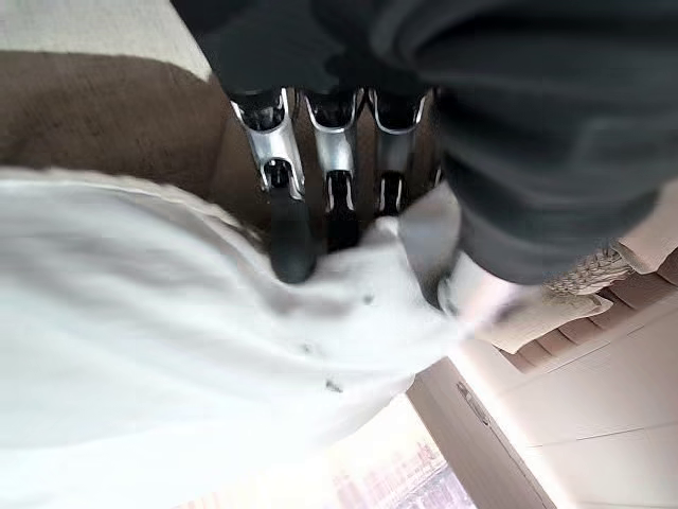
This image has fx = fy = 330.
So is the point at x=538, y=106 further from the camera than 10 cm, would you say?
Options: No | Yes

No

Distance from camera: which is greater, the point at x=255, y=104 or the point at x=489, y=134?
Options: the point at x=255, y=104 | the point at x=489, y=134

the point at x=255, y=104

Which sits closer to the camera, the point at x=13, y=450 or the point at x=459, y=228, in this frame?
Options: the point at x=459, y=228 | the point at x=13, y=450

the point at x=459, y=228

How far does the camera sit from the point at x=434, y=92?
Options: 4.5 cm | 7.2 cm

7.2 cm

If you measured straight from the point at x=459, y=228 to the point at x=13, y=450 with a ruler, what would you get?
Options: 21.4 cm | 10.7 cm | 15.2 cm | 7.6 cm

21.4 cm

